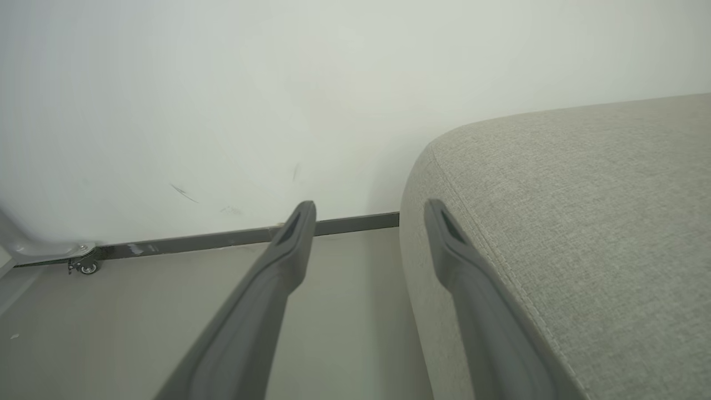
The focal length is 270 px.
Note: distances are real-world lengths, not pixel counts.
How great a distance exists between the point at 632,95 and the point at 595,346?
66.2cm

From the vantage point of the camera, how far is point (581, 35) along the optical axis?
46.8 cm

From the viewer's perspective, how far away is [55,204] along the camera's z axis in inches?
26.30

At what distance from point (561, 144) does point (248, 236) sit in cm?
71.6

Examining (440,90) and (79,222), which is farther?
(79,222)

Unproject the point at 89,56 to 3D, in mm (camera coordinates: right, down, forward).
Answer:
(-490, -302, 479)

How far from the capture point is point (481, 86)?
532 mm

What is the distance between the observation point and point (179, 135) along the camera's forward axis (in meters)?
0.579

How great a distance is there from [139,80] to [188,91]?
9.1 centimetres

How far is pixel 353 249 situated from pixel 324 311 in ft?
0.628

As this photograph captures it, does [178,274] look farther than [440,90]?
Yes

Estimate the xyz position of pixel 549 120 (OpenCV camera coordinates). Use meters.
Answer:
(0.224, -0.117, 0.317)

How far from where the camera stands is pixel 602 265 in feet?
0.548

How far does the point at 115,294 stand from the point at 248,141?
524mm

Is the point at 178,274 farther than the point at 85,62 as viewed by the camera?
Yes

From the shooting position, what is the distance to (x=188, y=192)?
667 mm

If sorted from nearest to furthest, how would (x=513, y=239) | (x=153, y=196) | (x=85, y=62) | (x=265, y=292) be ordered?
(x=265, y=292)
(x=513, y=239)
(x=85, y=62)
(x=153, y=196)

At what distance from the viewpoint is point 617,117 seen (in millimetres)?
290

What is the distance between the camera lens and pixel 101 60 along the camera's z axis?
0.484 meters

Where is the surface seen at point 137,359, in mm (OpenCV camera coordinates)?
(-444, 280, 541)

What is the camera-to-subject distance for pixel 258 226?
2.450ft

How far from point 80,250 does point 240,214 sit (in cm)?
44.8

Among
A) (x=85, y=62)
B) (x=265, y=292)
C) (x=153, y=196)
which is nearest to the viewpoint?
(x=265, y=292)
